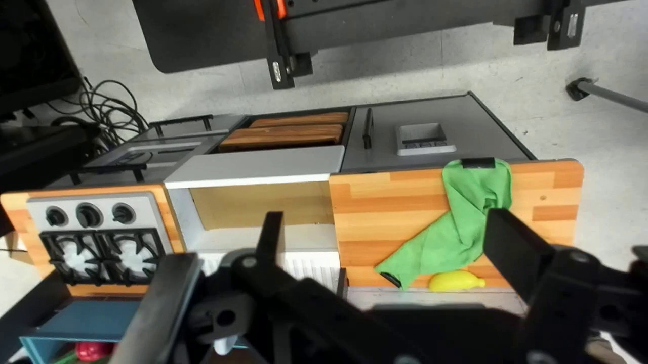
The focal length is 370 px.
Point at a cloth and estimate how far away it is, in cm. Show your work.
Position in the image: (440, 247)
Opposite edges: (413, 282), (498, 159)
Apparent size = √((498 − 413)² + (282 − 159)²) = 150 px
Actual size ≈ 27.2 cm
Distance = focal length × actual size ÷ apparent size = 370 × 27.2 ÷ 150 = 67.1 cm
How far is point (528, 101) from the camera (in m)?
1.144
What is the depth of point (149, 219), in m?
0.752
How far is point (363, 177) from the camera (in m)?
0.640
